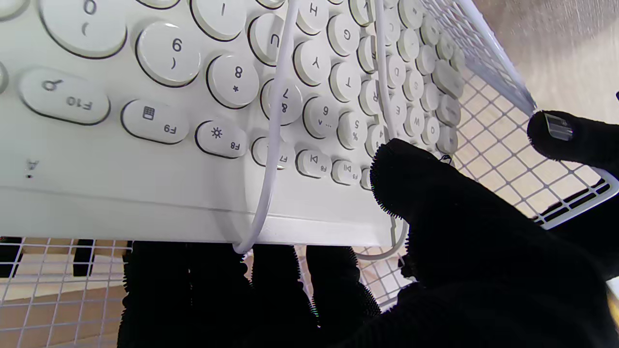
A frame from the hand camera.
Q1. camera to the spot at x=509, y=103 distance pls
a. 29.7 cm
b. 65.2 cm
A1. a

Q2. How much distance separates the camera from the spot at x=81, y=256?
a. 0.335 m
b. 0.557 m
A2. a

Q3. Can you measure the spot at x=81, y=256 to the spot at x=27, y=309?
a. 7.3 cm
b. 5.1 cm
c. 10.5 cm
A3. a

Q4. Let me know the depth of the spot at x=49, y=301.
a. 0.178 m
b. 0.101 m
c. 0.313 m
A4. c

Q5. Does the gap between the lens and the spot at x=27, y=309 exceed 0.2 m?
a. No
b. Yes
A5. b

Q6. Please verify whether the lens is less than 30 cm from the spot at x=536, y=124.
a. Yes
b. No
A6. a

